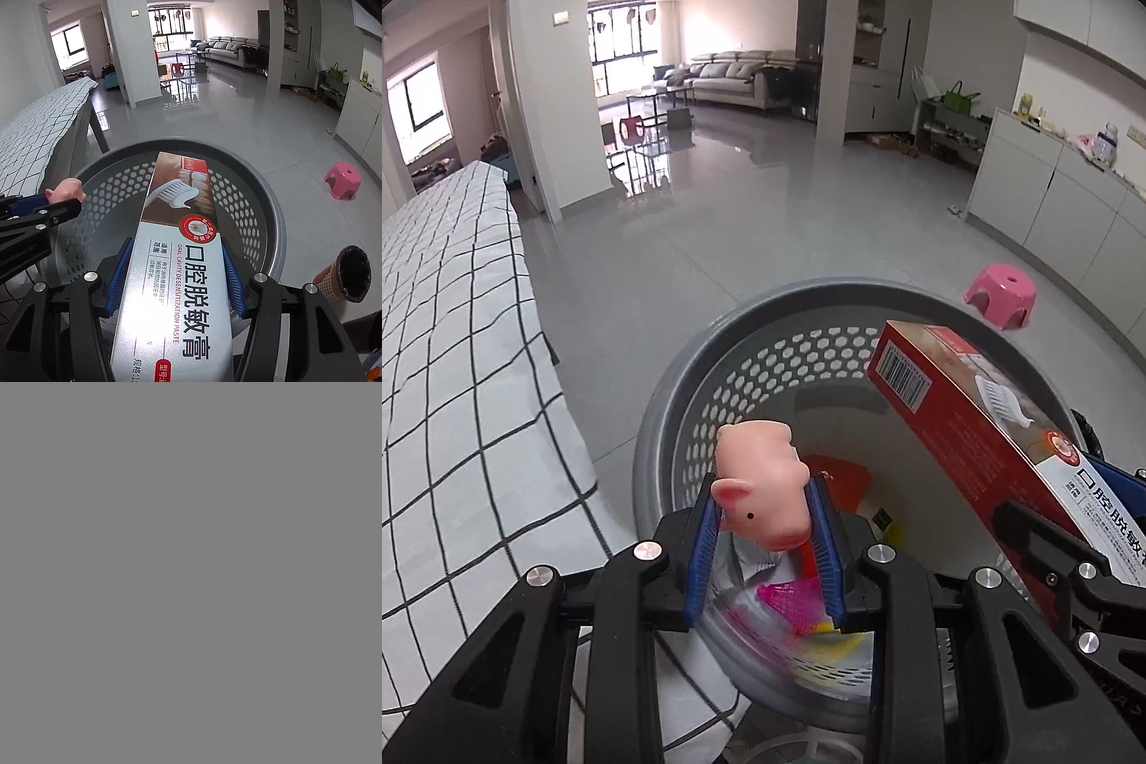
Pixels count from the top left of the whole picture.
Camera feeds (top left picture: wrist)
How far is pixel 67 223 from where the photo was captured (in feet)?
0.627

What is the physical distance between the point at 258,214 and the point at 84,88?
75.4cm

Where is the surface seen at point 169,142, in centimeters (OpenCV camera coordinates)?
(-3.1, -6.9, 25.2)

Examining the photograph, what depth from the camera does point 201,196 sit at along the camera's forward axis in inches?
5.54

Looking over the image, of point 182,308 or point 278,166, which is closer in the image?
point 182,308

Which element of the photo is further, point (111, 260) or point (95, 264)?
point (95, 264)

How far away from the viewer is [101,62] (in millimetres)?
3959

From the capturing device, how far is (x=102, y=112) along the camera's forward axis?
85.67 inches

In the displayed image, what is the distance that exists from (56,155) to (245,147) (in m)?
1.424

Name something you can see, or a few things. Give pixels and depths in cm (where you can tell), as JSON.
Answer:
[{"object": "brown lined bin", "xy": [350, 276]}, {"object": "pig", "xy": [67, 190], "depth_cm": 14.1}, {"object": "dark container", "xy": [373, 329]}, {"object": "pink stool", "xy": [343, 180]}]

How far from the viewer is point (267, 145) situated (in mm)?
1461

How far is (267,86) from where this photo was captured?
2717mm

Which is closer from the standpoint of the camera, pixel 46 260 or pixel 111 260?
pixel 111 260

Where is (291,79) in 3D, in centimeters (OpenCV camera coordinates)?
(190.3, -206.7, 250.1)

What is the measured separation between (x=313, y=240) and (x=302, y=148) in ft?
3.119

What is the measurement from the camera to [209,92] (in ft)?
7.870

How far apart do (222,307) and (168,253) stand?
42 millimetres

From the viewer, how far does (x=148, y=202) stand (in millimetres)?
125
